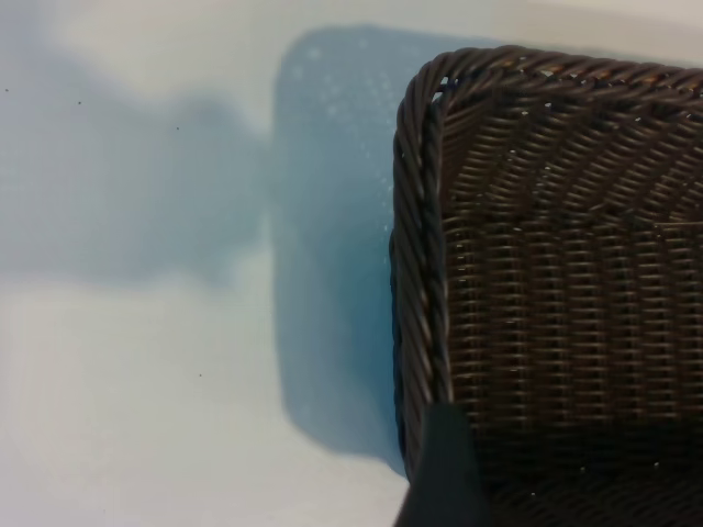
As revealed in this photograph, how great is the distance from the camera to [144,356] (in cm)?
25.0

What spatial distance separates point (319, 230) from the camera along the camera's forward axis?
284 millimetres

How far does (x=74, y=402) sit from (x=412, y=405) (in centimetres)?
14.4

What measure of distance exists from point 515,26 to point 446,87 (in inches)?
6.44

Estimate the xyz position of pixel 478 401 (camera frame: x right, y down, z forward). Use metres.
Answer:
(0.058, 0.074, 0.277)

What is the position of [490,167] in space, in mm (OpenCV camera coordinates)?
(62, -38, 266)

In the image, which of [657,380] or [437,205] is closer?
[437,205]

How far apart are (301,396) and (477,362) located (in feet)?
0.285

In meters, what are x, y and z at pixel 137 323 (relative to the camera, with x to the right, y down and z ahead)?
(-0.097, 0.033, 0.251)

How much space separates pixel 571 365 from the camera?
0.960ft

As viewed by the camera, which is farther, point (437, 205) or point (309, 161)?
point (309, 161)

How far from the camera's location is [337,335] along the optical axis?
0.277m

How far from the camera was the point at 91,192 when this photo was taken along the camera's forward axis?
25.6cm

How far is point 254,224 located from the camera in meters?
0.275

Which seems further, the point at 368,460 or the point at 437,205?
the point at 368,460

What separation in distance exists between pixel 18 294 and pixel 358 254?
0.151 m

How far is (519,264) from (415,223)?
0.380 feet

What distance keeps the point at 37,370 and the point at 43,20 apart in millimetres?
159

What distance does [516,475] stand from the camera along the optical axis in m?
0.273

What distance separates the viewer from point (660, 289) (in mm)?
313

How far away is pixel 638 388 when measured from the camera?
300 mm
